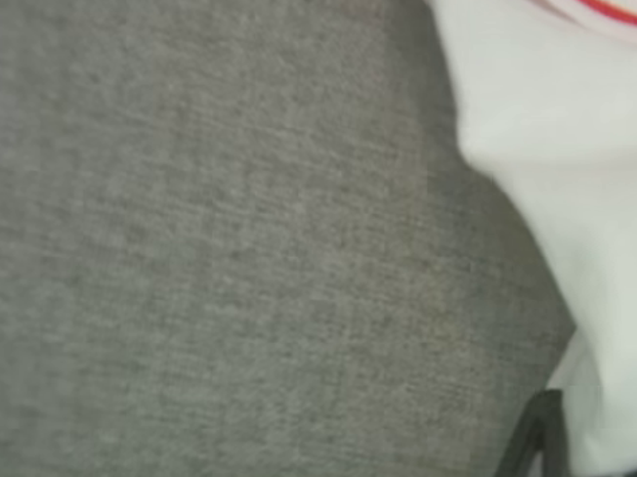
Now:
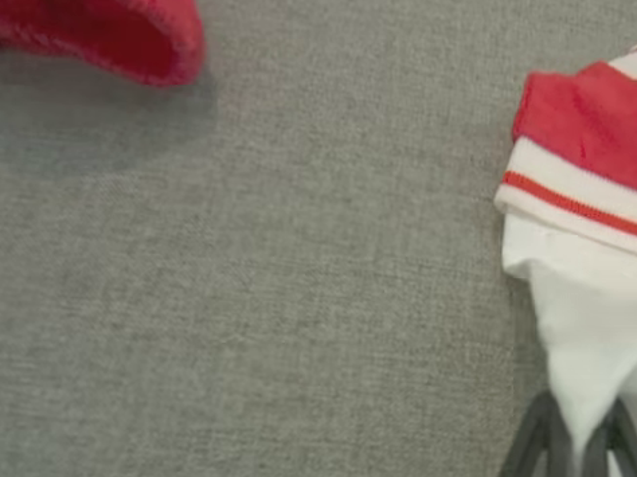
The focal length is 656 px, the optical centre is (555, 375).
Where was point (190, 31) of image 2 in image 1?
out of view
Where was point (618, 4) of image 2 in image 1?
out of view
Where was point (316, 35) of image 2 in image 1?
out of view
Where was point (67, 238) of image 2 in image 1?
out of view
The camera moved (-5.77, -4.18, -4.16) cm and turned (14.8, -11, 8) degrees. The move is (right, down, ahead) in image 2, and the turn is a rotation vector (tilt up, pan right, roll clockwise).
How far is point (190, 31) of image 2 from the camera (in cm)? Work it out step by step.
Same point in image 1: out of view, so can't triangulate
Depth ≈ 15.0 cm
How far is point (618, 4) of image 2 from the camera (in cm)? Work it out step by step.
Same point in image 1: out of view, so can't triangulate
Depth ≈ 23.2 cm
